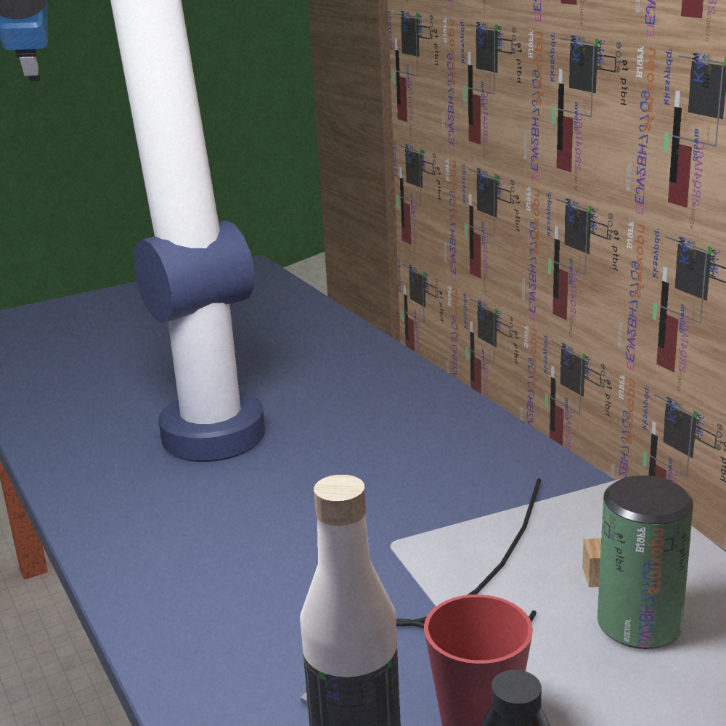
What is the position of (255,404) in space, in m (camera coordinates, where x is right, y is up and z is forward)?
(-0.118, -0.046, 1.184)

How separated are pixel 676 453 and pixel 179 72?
2.577 feet

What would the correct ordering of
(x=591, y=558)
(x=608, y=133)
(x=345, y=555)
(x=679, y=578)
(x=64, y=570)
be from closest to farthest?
(x=345, y=555), (x=679, y=578), (x=591, y=558), (x=64, y=570), (x=608, y=133)

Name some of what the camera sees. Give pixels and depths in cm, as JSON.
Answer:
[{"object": "bottle", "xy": [348, 618], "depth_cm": 64.2}, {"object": "can", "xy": [644, 560], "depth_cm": 79.7}]

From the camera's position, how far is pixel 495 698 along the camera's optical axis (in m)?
0.646

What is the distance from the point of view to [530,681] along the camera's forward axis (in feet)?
2.146

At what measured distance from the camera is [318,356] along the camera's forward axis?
138.2cm

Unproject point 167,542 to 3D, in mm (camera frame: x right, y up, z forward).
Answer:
(-184, -169, 1005)

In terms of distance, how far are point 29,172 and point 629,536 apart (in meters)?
2.958

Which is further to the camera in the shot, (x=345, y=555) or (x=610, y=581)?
(x=610, y=581)

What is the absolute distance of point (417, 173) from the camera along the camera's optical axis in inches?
70.48

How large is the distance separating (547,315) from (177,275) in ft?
2.218

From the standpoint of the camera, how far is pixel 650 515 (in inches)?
30.89

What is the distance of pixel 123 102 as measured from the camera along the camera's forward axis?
357.2 centimetres

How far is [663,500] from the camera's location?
2.630ft

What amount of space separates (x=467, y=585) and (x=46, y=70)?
2863 millimetres

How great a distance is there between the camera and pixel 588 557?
2.966ft

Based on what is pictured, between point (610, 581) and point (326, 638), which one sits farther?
point (610, 581)
